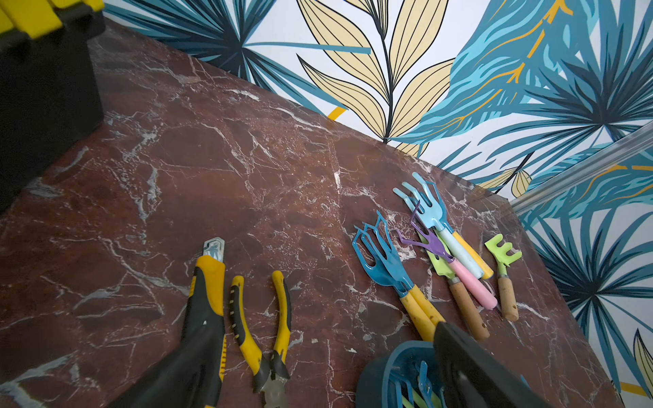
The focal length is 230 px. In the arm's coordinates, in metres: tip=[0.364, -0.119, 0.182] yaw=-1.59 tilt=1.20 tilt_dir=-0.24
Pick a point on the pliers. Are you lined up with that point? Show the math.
Pliers: pixel (270, 371)
Going straight down, the gripper lands at: (237, 368)
Gap right in the picture: about 0.027 m
Gap up in the picture: about -0.002 m
Picture right, in the arm's axes = (cos(yaw), sin(yaw)) = (cos(-1.59), sin(-1.59)) = (-0.019, -1.000)
Picture up, in the arm's axes = (-sin(yaw), cos(yaw)) = (1.000, -0.019)
Move = gap right * picture right + gap up * picture up = 0.027 * (-0.019, -1.000) + (-0.002) * (1.000, -0.019) = (-0.003, -0.027) m
Target = tip + move = (0.364, -0.119) + (-0.003, -0.027) = (0.361, -0.146) m
Length of the move = sqrt((-0.003)^2 + (-0.027)^2) = 0.027 m
Lined up (within 0.02 m)? 0.027 >= 0.02, so no
